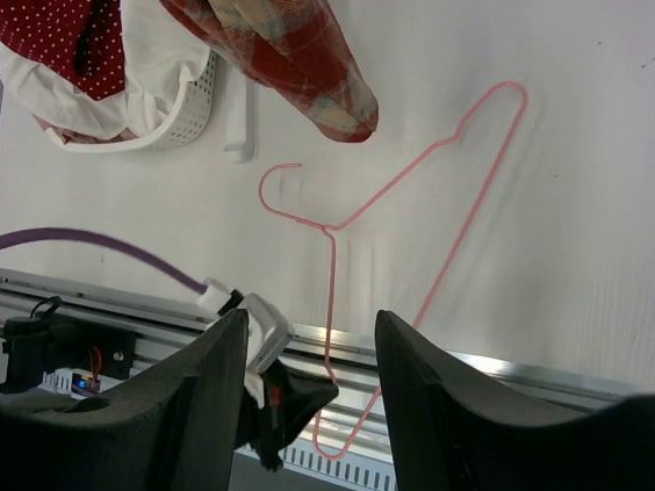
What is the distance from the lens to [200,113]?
56.3 centimetres

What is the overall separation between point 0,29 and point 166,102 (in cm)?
21.3

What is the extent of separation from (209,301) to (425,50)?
362 mm

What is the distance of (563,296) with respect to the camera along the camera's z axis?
17.21 inches

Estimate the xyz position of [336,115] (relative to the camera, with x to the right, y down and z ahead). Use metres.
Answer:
(0.006, -0.098, 0.349)

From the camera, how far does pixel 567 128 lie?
1.473ft

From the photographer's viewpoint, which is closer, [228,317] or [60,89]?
[228,317]

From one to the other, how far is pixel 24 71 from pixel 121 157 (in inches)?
5.98

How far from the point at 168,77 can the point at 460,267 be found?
1.247ft

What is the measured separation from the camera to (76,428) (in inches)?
1.71

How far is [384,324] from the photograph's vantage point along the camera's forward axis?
136 millimetres

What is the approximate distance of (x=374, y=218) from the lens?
510 mm

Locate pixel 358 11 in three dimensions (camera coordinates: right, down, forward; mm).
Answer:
(36, -274, 539)

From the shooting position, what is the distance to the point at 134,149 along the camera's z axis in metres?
0.544

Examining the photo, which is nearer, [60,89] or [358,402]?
[358,402]

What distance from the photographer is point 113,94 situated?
536 millimetres

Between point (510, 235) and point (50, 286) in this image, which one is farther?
point (50, 286)

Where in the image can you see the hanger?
(331,269)
